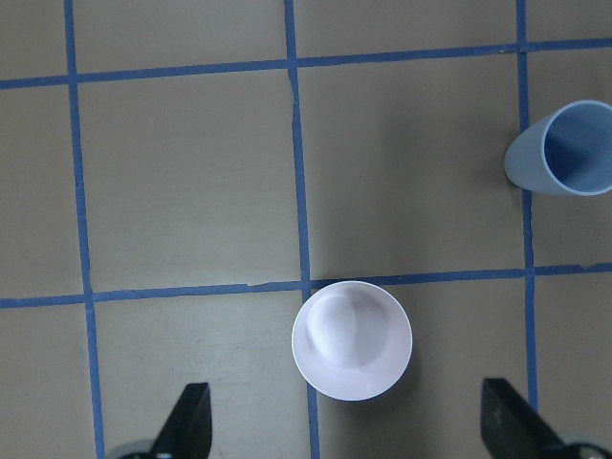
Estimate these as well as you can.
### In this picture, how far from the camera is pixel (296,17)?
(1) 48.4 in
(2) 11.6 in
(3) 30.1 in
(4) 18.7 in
(4) 18.7 in

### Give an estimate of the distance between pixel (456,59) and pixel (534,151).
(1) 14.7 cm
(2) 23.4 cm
(1) 14.7 cm

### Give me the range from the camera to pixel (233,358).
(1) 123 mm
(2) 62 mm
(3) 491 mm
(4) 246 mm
(3) 491 mm

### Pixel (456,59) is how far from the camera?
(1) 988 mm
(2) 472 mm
(2) 472 mm

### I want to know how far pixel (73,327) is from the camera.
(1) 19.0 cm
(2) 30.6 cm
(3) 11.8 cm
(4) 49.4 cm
(4) 49.4 cm

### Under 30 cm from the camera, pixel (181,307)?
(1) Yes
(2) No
(2) No

